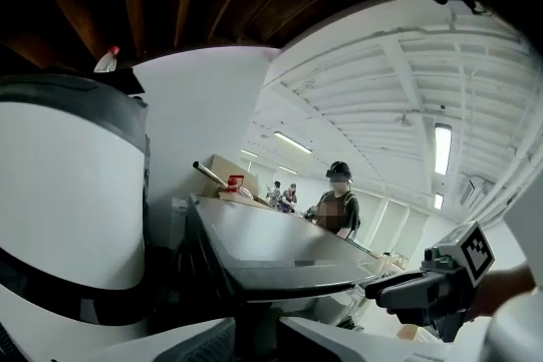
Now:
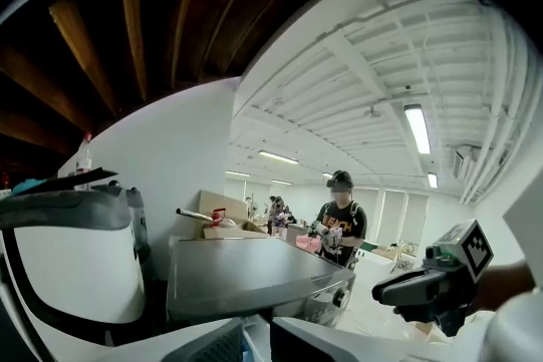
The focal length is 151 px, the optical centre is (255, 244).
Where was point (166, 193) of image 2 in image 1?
[176, 149]
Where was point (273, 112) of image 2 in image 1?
[301, 95]
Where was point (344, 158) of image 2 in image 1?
[358, 159]
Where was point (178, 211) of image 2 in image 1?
[195, 164]
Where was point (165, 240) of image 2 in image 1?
[167, 201]
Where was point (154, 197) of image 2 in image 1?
[161, 152]
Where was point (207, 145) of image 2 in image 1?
[230, 109]
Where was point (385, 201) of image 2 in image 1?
[386, 210]
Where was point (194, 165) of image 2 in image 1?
[212, 127]
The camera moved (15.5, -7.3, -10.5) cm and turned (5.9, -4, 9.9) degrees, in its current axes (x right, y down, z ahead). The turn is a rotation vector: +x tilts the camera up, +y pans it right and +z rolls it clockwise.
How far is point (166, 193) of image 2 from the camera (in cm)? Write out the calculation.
In image 1: (176, 149)
Lens distortion: too large to triangulate
Estimated depth ≈ 139.1 cm
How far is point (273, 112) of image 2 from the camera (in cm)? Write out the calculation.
In image 1: (301, 95)
Lens distortion: too large to triangulate
Estimated depth ≈ 211.0 cm
